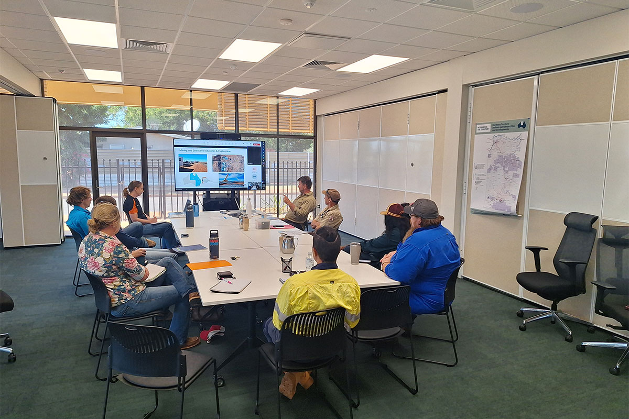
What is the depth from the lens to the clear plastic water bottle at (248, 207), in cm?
571.5
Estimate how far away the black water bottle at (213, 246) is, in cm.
337.7
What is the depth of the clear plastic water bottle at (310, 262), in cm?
314.1
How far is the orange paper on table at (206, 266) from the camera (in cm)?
318.6
